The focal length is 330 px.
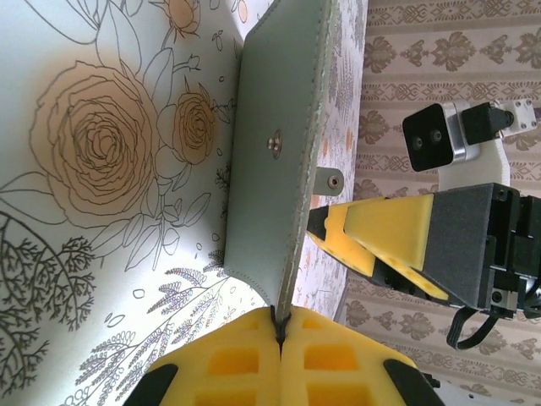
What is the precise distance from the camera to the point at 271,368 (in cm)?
6.1

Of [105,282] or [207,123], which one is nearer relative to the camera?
[105,282]

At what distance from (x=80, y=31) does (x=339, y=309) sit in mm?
650

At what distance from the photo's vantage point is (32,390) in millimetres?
73

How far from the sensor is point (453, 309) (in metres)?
0.69

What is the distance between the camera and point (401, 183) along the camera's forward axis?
0.67 metres

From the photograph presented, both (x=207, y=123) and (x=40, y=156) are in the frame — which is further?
(x=207, y=123)

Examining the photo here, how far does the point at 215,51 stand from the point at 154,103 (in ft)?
0.14

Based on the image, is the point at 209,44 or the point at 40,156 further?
the point at 209,44

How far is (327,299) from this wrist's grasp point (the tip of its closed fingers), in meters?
0.40

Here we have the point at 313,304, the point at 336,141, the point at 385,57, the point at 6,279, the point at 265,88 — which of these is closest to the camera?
the point at 6,279

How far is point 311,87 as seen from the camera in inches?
3.30

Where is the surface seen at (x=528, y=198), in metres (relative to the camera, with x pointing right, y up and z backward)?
(0.133, 0.003, -0.169)

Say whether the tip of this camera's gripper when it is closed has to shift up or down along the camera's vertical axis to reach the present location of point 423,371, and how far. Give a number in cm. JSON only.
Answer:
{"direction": "down", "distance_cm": 34.4}

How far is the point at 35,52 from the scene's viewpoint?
0.216 feet

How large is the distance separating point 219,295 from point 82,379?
0.242ft

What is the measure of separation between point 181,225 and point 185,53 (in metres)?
0.06

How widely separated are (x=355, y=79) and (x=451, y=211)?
43.2 centimetres

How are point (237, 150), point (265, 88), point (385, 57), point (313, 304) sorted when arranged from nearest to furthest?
point (265, 88) < point (237, 150) < point (313, 304) < point (385, 57)

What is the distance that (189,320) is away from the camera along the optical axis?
0.431ft

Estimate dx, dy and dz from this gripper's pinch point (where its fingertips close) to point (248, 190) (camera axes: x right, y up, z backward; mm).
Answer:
(-11, 39, -32)

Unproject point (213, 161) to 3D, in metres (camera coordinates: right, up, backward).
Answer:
(-0.025, 0.018, -0.137)

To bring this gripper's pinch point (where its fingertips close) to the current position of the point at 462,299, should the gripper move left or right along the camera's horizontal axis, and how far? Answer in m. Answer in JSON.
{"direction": "right", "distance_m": 0.084}

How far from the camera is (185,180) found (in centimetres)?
11.9

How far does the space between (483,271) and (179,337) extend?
0.14 m

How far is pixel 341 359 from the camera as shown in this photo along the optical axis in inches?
2.73

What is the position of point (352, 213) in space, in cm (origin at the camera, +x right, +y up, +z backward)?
(3.9, -0.5, -16.3)
